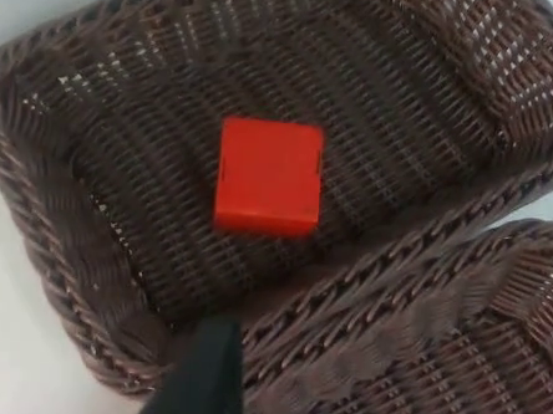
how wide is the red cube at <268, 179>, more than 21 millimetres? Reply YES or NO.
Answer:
YES.
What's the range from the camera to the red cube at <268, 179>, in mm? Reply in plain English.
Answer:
370 millimetres or so.
